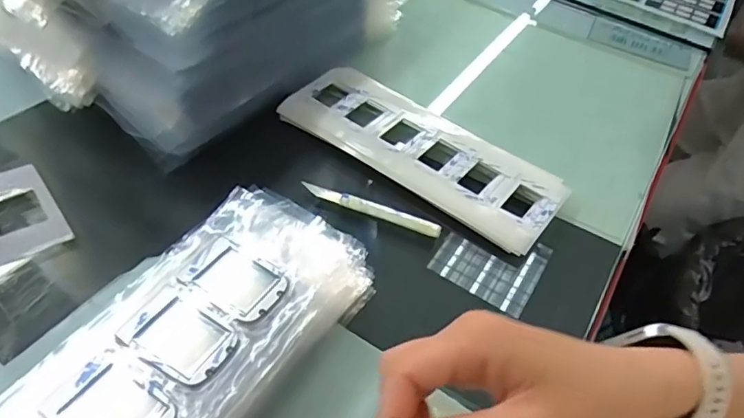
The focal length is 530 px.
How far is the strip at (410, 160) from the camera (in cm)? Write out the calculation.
Edge pixels: (308, 84), (547, 225)
True span across the line of sight ≈ 23.0 cm
Span in pixels = √((547 − 308)² + (225 − 84)²) = 277 px
Depth = focal length × true span ÷ span in pixels = 530 × 23.0 ÷ 277 = 44.0 cm
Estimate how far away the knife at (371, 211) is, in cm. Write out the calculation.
Edge pixels: (303, 185), (440, 233)
True span across the line of sight ≈ 10.9 cm
Span in pixels = √((440 − 303)² + (233 − 185)²) = 145 px
Depth = focal length × true span ÷ span in pixels = 530 × 10.9 ÷ 145 = 39.8 cm
